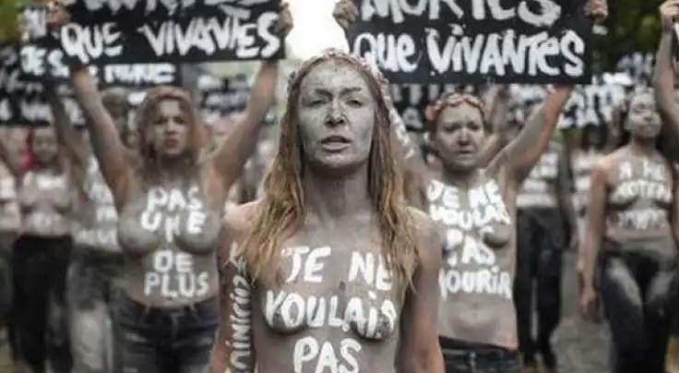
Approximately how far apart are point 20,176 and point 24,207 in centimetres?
122

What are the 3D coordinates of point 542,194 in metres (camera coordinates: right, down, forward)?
(1.38, 0.05, 15.25)

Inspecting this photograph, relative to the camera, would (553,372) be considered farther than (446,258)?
Yes

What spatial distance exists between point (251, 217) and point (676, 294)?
247 inches

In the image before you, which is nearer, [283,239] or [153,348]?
[283,239]

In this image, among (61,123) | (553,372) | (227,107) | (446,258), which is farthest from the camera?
(227,107)

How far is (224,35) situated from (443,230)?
6.45 ft

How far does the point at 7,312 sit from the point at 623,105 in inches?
191

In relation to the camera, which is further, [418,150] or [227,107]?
[227,107]

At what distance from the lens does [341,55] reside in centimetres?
575

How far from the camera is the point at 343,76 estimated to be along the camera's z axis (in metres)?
5.69

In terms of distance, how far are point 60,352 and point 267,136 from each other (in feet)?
26.5

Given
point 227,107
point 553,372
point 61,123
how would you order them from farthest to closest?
1. point 227,107
2. point 553,372
3. point 61,123

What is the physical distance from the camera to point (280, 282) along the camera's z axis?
5636mm

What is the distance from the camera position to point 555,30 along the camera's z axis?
989cm

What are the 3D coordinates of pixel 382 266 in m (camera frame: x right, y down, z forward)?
(0.11, 0.20, 5.67)

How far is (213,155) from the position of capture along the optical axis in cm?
970

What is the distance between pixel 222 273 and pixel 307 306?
0.87 feet

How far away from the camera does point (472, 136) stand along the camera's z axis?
9.03 m

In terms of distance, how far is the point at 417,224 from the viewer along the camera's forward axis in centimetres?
574

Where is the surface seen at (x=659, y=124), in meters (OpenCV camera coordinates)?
(1.67, -0.32, 11.69)

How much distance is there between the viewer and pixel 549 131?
9425 mm

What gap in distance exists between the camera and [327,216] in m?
5.70
